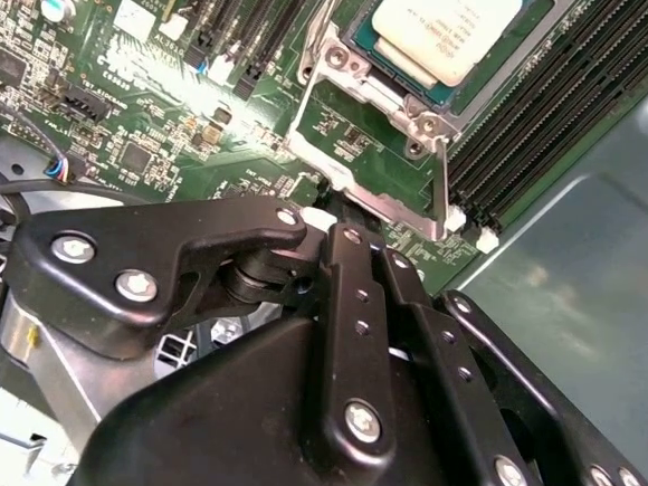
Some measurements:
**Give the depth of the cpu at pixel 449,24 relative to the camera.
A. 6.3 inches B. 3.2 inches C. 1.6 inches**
A

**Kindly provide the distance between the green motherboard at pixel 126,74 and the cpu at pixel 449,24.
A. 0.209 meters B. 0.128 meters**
B

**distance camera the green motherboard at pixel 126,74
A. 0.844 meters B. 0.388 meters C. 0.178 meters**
C

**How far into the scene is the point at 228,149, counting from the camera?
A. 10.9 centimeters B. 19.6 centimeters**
B

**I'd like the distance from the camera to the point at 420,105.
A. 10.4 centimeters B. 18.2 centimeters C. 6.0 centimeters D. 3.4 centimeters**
B

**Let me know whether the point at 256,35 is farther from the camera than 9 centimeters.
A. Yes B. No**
A

